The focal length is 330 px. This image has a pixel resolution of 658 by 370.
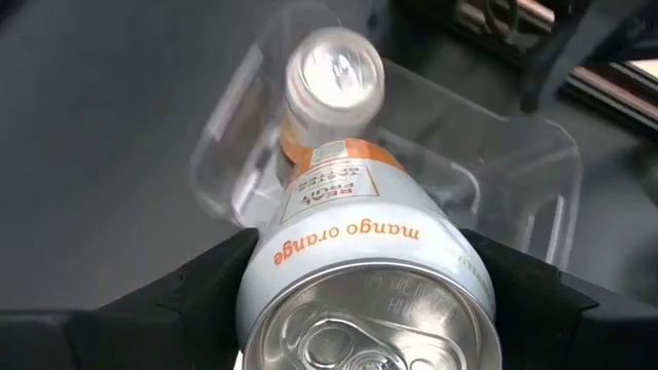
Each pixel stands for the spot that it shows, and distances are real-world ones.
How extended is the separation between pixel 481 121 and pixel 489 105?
0.096ft

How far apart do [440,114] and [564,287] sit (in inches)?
12.87

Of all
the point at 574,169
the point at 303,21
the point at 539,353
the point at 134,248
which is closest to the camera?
the point at 539,353

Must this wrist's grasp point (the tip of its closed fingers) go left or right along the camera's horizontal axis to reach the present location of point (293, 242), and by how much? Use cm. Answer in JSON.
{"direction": "left", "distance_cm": 1.9}

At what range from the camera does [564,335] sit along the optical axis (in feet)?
0.204

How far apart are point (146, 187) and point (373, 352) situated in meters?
0.290

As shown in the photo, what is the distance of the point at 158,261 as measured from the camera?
0.943 feet

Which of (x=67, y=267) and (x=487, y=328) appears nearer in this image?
(x=487, y=328)

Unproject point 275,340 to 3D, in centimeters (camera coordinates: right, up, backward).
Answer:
(-1.2, -3.3, -7.1)

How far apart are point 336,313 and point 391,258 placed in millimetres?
18

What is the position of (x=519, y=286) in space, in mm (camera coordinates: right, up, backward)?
(42, -22, -74)

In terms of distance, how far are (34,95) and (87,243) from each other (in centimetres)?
14.8

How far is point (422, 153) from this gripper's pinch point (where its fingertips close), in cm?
26.4

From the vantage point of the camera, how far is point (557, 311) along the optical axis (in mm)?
64

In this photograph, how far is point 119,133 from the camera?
30.7 cm

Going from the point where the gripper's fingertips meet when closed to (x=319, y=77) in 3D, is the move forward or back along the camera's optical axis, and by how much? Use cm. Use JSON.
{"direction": "forward", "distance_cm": 10.1}

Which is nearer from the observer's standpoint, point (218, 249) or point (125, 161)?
point (218, 249)

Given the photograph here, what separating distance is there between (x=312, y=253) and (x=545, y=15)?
46.3 cm

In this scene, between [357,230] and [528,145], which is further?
[528,145]

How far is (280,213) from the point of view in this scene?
91 millimetres

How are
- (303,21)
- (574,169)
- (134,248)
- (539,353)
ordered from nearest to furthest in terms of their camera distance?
1. (539,353)
2. (574,169)
3. (134,248)
4. (303,21)

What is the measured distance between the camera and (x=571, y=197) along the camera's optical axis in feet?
0.830

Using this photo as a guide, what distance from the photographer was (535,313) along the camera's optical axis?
2.76 inches

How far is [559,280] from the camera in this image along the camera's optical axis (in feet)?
0.231

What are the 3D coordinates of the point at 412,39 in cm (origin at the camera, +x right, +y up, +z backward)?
(9.5, 17.5, -39.0)

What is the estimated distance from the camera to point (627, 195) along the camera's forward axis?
1.268 ft

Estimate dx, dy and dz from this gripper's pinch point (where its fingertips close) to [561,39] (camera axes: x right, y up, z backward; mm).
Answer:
(105, 94, -56)
